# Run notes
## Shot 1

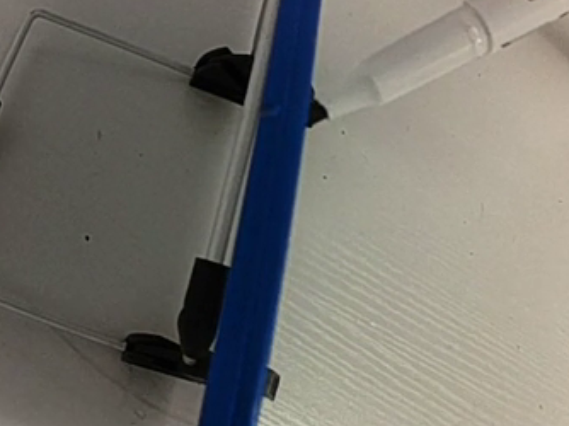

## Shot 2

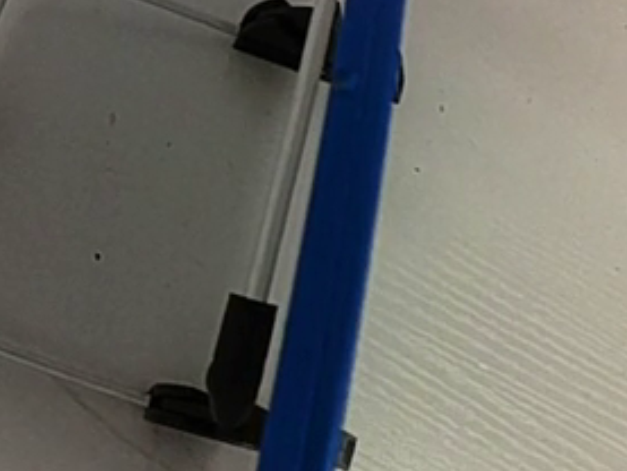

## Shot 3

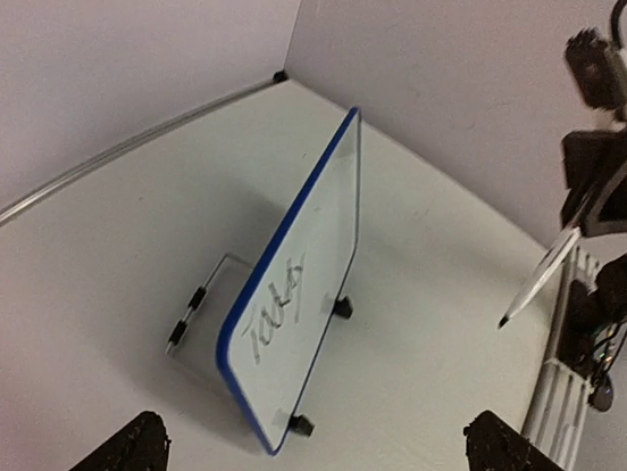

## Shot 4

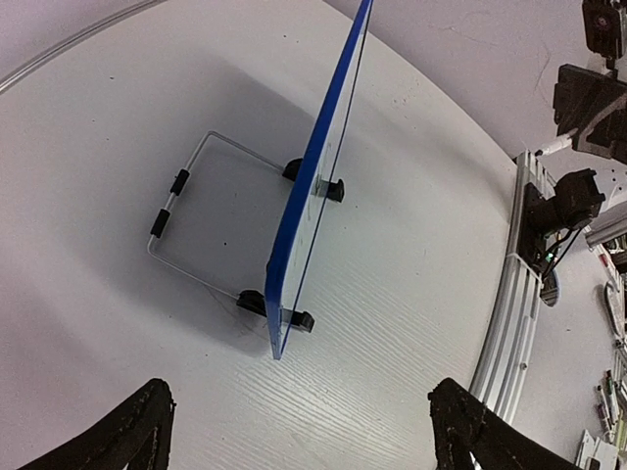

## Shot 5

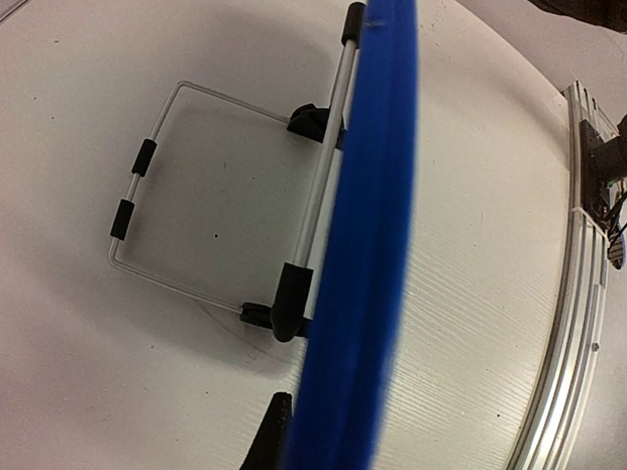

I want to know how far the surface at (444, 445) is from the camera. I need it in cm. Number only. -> 24.5
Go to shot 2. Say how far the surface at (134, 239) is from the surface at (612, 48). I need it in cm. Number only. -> 27.8
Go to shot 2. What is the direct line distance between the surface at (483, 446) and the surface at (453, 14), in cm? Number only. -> 20.5
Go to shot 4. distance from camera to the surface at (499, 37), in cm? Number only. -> 49.1
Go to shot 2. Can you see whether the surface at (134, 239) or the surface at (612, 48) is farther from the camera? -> surface at (612, 48)
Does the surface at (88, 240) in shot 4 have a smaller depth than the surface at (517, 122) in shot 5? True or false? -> true
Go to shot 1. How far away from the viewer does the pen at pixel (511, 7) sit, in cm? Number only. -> 8.6
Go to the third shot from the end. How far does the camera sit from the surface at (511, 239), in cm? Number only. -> 66.4
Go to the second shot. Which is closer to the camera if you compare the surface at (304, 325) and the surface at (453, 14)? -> surface at (304, 325)
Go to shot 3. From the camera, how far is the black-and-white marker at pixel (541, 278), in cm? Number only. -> 19.1
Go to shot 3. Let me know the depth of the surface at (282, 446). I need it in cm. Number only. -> 33.8
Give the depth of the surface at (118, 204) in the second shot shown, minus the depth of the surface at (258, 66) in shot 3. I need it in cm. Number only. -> -53.1
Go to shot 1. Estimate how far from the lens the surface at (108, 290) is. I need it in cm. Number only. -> 26.8
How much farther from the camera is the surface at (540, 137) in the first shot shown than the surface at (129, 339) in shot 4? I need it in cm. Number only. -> 17.5
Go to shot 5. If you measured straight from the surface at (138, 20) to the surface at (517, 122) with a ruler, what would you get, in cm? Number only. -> 47.5
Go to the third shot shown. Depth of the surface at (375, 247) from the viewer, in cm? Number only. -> 56.3
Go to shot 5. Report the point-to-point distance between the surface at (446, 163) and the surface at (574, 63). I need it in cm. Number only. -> 43.6
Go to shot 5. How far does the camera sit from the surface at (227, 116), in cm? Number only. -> 26.7
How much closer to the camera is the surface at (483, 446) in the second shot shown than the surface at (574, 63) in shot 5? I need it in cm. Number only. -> 14.5
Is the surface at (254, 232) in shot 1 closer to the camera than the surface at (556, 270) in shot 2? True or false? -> true
